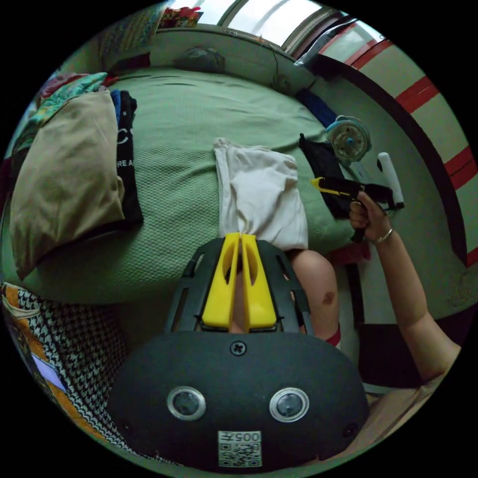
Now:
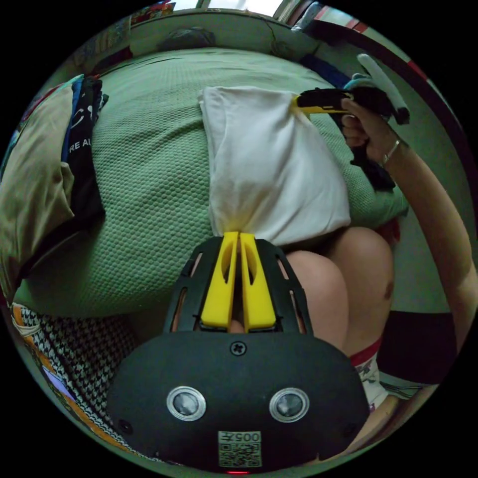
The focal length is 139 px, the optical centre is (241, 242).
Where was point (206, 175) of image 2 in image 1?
[216, 206]
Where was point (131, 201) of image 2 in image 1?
[166, 217]
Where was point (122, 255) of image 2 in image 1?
[156, 251]
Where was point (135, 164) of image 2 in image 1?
[167, 189]
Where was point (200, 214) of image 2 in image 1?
[211, 231]
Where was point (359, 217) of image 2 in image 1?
[318, 239]
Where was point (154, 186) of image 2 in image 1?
[182, 209]
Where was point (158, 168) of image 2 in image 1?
[185, 197]
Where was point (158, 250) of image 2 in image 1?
[182, 250]
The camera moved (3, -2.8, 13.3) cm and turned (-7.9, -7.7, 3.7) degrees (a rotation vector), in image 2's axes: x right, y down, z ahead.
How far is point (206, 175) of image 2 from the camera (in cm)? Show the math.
Match in image 1: (216, 206)
Lens distortion: too large to triangulate
Depth ≈ 20.1 cm
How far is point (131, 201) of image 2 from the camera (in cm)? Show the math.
Match in image 1: (166, 217)
Lens distortion: too large to triangulate
Depth ≈ 17.1 cm
